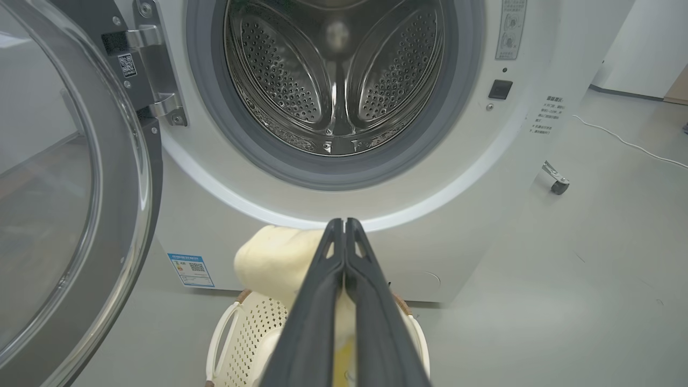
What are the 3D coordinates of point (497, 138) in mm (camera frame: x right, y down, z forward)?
(199, -63, 337)

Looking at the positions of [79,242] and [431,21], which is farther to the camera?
[431,21]

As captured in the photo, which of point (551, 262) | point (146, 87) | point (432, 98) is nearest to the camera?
point (146, 87)

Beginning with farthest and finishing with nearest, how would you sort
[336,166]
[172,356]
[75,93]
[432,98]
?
[172,356] > [336,166] > [432,98] > [75,93]

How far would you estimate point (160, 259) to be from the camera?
62.5 cm

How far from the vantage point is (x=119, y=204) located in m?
0.223

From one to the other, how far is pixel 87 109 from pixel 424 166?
362mm

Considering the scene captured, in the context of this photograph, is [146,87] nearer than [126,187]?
No

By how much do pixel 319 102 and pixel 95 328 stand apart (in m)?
0.321

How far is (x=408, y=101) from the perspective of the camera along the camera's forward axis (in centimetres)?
34.4

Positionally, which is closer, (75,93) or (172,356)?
(75,93)

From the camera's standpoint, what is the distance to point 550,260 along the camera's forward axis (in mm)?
720

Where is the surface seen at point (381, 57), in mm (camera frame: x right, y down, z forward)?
(48, -159, 321)

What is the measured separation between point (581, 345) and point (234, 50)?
0.834 m

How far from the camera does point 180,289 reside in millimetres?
568

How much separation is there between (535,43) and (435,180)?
0.646 feet

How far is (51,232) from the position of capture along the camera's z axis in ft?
0.664

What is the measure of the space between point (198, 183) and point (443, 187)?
0.355 meters

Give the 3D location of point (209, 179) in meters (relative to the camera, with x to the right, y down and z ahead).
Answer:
(-0.194, -0.011, 0.385)

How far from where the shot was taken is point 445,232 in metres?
0.427

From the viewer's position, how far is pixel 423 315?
565 millimetres

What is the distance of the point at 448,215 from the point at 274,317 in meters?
0.348

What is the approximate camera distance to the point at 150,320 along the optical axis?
0.512 metres
